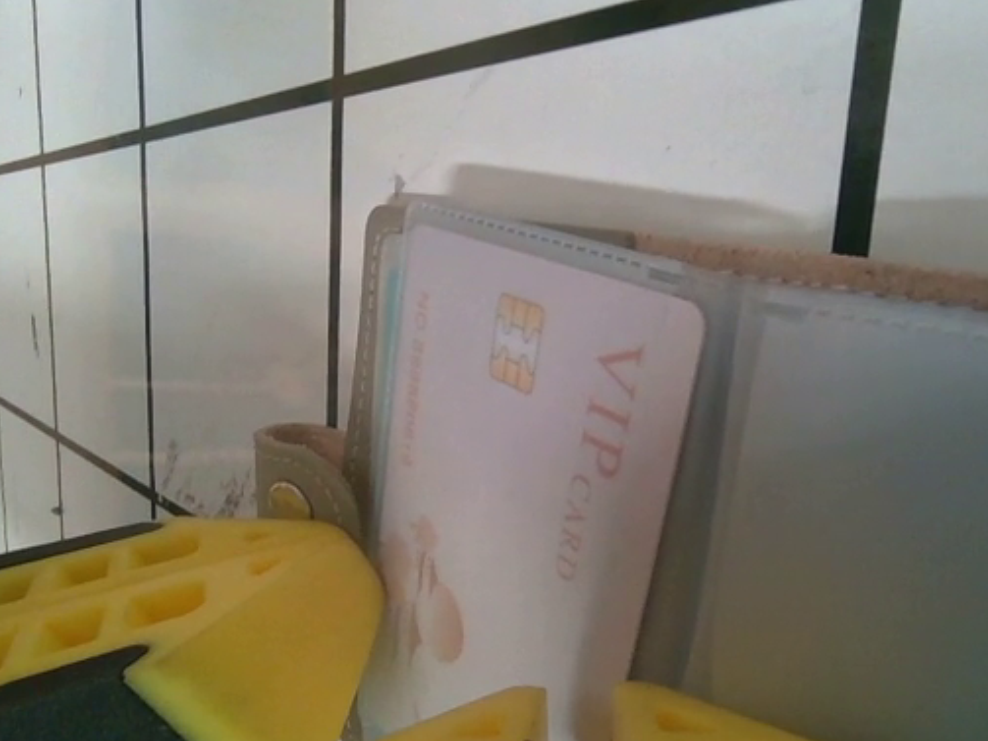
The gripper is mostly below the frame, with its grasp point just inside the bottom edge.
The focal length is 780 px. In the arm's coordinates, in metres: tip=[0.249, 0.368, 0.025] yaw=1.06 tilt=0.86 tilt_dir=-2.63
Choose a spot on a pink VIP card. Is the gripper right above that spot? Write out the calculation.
Pink VIP card: at (545, 374)
Going straight down, the gripper lands at: (586, 720)
Error right in the picture ≈ -0.004 m
Error up in the picture ≈ 0.041 m
Picture right, in the arm's axes = (cos(yaw), sin(yaw)) = (cos(1.06), sin(1.06)) = (0.489, 0.872)
Picture up, in the arm's axes = (-sin(yaw), cos(yaw)) = (-0.872, 0.489)
Move = error right × picture right + error up × picture up = -0.004 × (0.489, 0.872) + 0.041 × (-0.872, 0.489) = (-0.038, 0.017) m
Target = tip + move = (0.249, 0.368) + (-0.038, 0.017) = (0.211, 0.385) m
Length of the move = √((-0.038)² + 0.017²) = 0.042 m
Lined up (within 0.02 m)? 0.042 ≥ 0.02, so no
